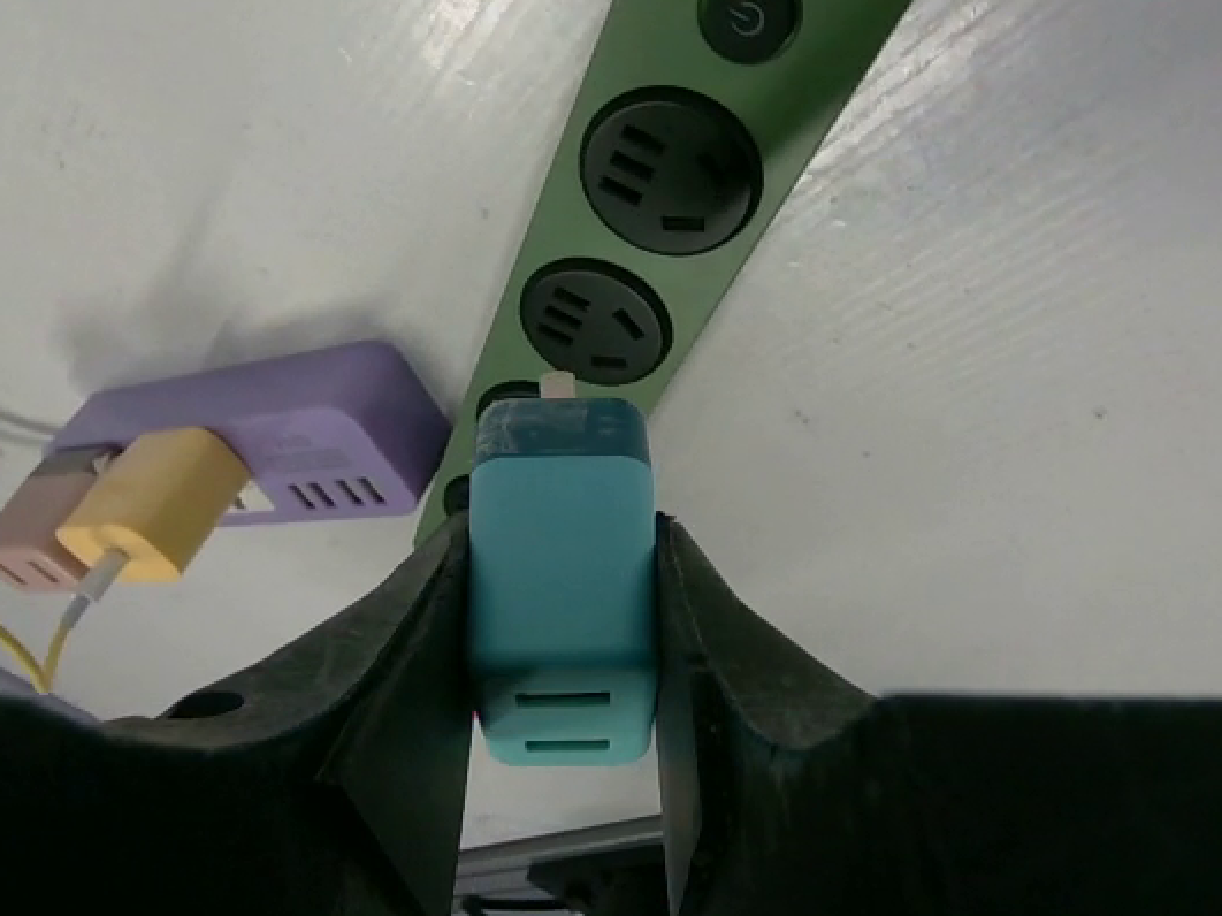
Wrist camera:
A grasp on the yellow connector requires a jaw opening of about 2 inches.
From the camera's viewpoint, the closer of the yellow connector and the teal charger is the teal charger.
